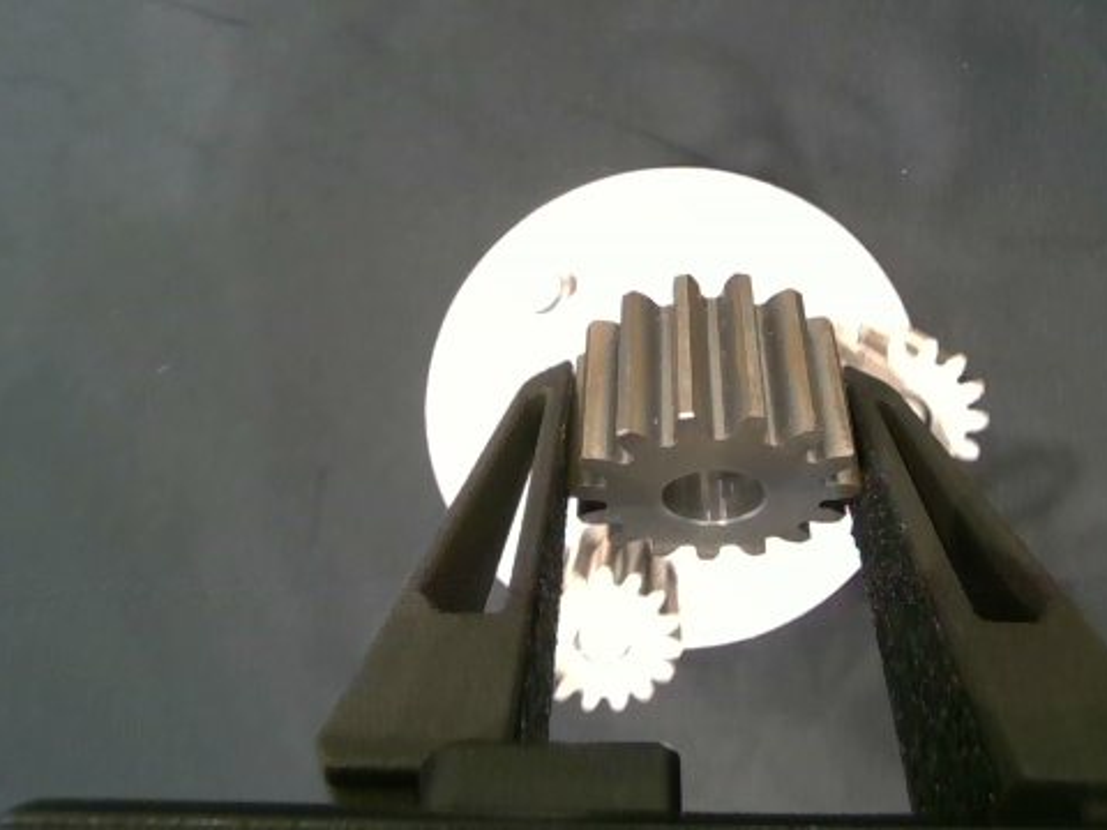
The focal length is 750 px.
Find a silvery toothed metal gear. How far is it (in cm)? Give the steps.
Pixel: (716, 464)
Opposite edges: (577, 422), (846, 411)
Size in the image = √((846 − 577)² + (422 − 411)²) = 269 px
Actual size ≈ 3.8 cm
Depth = focal length × actual size ÷ size in the image = 750 × 3.8 ÷ 269 = 10.6 cm
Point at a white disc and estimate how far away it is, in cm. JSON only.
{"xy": [649, 227], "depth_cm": 19.3}
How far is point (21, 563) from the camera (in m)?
0.230
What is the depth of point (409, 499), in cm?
22.3
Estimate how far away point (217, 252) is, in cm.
20.5
